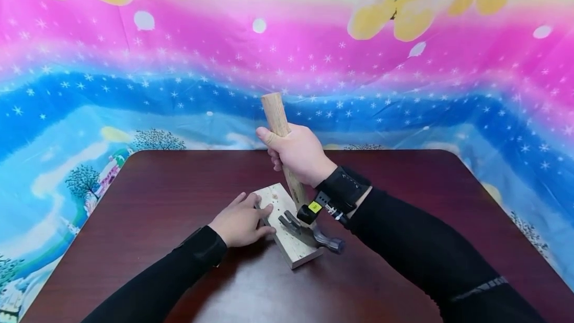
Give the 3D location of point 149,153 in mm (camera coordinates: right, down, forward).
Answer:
(-426, -27, 757)

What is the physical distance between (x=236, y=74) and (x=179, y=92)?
0.18m

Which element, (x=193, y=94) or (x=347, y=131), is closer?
(x=193, y=94)

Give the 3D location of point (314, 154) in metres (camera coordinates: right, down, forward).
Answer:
(0.041, -0.011, 0.368)

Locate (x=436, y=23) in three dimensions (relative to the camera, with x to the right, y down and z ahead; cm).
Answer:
(31.4, -32.3, 51.5)

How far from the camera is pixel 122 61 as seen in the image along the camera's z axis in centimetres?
51.9

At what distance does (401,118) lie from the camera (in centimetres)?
68.2

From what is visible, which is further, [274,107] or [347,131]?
[347,131]

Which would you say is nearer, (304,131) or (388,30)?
(304,131)

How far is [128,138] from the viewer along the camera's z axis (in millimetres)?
707

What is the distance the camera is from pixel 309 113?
2.037 feet

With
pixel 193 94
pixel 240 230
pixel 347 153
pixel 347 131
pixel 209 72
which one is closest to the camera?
pixel 240 230

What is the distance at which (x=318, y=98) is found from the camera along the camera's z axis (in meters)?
0.60

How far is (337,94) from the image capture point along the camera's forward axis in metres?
0.61

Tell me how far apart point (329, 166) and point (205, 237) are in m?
0.24

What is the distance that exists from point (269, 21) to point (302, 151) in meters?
0.30

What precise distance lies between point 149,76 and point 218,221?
0.41 meters

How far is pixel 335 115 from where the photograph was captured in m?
0.64

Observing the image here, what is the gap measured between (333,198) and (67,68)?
0.66 meters

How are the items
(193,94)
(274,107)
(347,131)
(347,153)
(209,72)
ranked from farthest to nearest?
(347,153) → (347,131) → (193,94) → (209,72) → (274,107)

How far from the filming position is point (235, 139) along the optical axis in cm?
72.5

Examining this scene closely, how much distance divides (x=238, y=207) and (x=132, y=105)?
41.2 centimetres

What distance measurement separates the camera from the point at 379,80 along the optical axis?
2.005 ft
